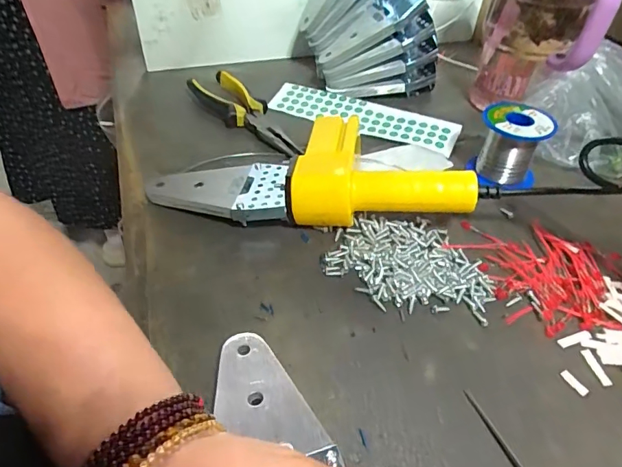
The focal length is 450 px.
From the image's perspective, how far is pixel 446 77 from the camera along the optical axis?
0.591 m

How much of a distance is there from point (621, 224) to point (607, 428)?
0.690 feet

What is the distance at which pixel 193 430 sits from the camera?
0.661 ft

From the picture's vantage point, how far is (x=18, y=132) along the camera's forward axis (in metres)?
1.003

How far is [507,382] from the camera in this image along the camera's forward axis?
0.954 feet

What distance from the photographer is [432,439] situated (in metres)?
0.270

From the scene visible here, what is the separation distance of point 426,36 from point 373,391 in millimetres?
426

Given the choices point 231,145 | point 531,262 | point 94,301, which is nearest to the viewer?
point 94,301

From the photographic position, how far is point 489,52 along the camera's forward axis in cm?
54.7

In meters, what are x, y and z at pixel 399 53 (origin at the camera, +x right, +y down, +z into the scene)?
(0.106, -0.214, 0.534)

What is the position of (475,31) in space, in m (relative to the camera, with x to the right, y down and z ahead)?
(0.266, -0.327, 0.728)

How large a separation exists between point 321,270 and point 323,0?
0.376 meters

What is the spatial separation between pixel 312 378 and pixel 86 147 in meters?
0.903

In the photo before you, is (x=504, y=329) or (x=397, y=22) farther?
(x=397, y=22)

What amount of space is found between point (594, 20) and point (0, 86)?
1.068 meters

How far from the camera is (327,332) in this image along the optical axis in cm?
31.1

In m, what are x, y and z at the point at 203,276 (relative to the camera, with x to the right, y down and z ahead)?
(-0.081, 0.032, 0.339)

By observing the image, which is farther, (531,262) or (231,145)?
(231,145)

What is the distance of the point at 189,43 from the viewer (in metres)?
0.569

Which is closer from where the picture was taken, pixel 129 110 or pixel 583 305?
pixel 583 305

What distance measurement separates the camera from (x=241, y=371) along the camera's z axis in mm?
273

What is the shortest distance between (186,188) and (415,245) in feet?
0.662

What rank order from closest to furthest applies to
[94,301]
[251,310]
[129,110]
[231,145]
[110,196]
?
[94,301]
[251,310]
[231,145]
[129,110]
[110,196]
